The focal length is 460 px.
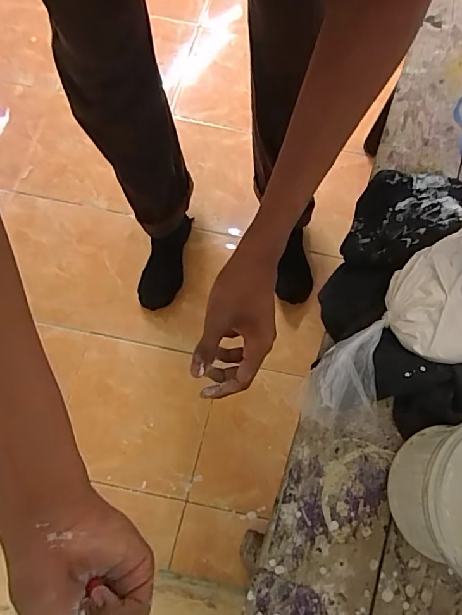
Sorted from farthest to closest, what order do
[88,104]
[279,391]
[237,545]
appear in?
[279,391]
[237,545]
[88,104]

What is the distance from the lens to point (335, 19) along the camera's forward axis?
13.59 inches

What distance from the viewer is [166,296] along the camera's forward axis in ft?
3.52

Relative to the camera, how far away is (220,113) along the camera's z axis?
4.091 feet

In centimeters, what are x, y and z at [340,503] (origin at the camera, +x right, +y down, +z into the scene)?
(12.0, 21.3, 46.8)

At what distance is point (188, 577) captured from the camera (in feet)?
2.79

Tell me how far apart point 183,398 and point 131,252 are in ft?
1.20

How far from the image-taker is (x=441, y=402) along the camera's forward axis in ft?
1.55

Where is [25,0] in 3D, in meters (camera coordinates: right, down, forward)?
(-0.535, -0.830, 1.424)

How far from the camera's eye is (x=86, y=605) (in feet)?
0.97

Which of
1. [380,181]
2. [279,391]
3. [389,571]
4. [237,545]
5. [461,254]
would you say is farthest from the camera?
[279,391]

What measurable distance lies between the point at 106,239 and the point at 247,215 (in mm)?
337

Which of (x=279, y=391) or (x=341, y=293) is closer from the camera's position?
(x=341, y=293)

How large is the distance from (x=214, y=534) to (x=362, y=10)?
0.88m

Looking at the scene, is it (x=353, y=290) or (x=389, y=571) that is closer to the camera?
(x=389, y=571)

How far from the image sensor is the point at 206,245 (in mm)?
1112

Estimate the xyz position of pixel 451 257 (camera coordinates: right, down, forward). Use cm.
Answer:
(26.0, -5.8, 50.2)

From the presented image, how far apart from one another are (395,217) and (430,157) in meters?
0.15

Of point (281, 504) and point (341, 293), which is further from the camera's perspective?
point (341, 293)

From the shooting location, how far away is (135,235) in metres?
1.13

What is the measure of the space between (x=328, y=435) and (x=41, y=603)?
0.31m

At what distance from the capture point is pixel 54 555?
287mm

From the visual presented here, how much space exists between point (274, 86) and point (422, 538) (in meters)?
0.57
